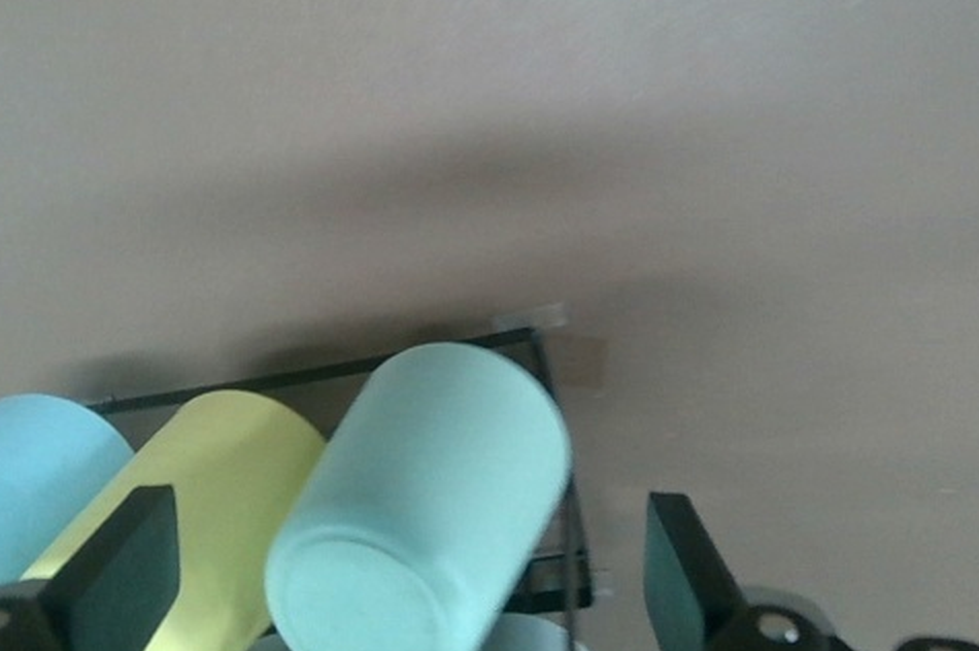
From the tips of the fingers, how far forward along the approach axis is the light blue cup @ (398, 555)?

approx. 0.023m

